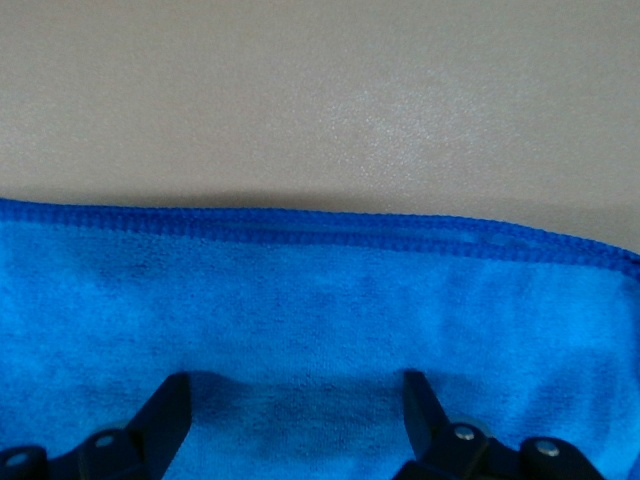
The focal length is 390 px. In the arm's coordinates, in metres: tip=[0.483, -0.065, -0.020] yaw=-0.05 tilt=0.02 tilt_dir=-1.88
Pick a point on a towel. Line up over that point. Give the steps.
Towel: pixel (320, 301)
Going straight down, the gripper lands at: (297, 382)
Gap right in the image ≈ 0.010 m
Gap up in the image ≈ 0.041 m
Image right, in the arm's axes = (cos(yaw), sin(yaw)) = (cos(-0.05), sin(-0.05)) = (0.999, -0.050)
Image up, in the arm's axes = (-sin(yaw), cos(yaw)) = (0.050, 0.999)
Move = gap right × image right + gap up × image up = 0.010 × (0.999, -0.050) + 0.041 × (0.050, 0.999) = (0.012, 0.040) m
New position = tip + move = (0.483, -0.065) + (0.012, 0.040) = (0.495, -0.025) m
Length of the move = √(0.012² + 0.040²) = 0.042 m
Lined up to begin with (within 0.02 m)? 0.042 ≥ 0.02, so no
